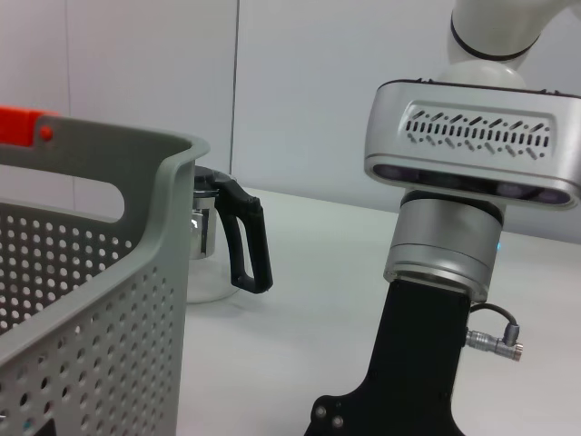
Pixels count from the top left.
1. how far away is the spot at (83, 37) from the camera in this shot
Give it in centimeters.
Depth: 56.0 cm.
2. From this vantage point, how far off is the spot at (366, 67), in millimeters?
Depth: 836 mm.
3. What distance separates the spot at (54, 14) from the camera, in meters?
Around 0.520 m.
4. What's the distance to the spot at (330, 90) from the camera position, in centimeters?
86.0 cm from the camera.
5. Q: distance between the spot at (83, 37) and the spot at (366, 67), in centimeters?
Looks like 42.9 cm.
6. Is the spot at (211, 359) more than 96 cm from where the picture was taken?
no
